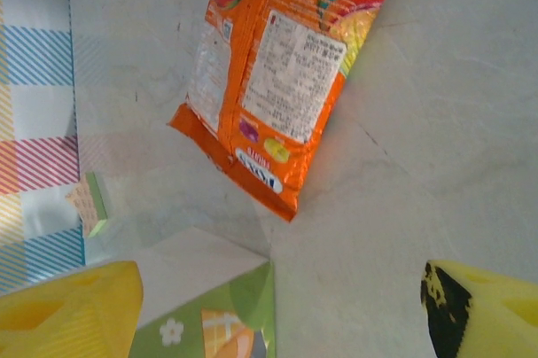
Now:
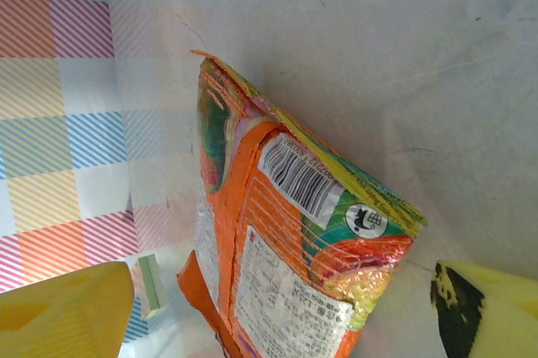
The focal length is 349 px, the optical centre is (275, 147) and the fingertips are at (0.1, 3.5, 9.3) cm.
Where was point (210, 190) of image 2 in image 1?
[230, 5]
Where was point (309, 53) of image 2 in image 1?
out of view
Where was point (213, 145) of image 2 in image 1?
out of view
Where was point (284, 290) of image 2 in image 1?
[298, 48]
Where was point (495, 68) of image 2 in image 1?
out of view
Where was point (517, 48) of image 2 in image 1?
out of view
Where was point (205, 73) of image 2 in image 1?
out of view
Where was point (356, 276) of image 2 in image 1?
[352, 19]
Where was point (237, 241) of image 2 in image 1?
[256, 32]
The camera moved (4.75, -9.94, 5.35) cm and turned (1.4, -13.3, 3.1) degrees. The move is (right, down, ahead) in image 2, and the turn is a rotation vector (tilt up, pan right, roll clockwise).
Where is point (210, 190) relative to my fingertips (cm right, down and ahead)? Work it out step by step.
In image 1: (230, 5)
Lens distortion: small
Without the rotation = (230, 5) rotated by (-1.4, 13.3, -3.1) degrees = (304, 16)
Shift in y = 16 - 190 = -174 px
Pixels from centre = 16 - 147 = -131 px
Depth = (focal length * move down - pixels from centre * move ahead) / shift = (349 * (-9.94) - (-131) * 5.35) / (-174) = (-3469.06 - (-700.85)) / (-174) = -2768.21 / (-174) = 15.9 cm
Right of the camera = (x - centre x) * depth / focal length = (210 - 275) * 15.9 / 349 = -3.0 cm
Down from the camera = (y - centre y) * depth / focal length = (190 - 147) * 15.9 / 349 = 2.0 cm
From the fingertips = (right, down, depth) - fingertips = (-3.0, 2.0, 15.9) - (0.1, 3.5, 9.3) = (-3.1, -1.5, 6.6) cm
Is that point where the fingertips would close? no
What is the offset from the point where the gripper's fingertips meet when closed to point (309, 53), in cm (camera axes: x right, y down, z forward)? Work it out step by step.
In image 1: out of view, so can't triangulate
Depth ~ 13.8 cm
Right of the camera = (x - centre x) * depth / focal length = (309 - 275) * 13.8 / 349 = 1.3 cm
Down from the camera = (y - centre y) * depth / focal length = (53 - 147) * 13.8 / 349 = -3.7 cm
From the fingertips = (right, down, depth) - fingertips = (1.3, -3.7, 13.8) - (0.1, 3.5, 9.3) = (1.2, -7.2, 4.5) cm
Is that point where the fingertips would close? no
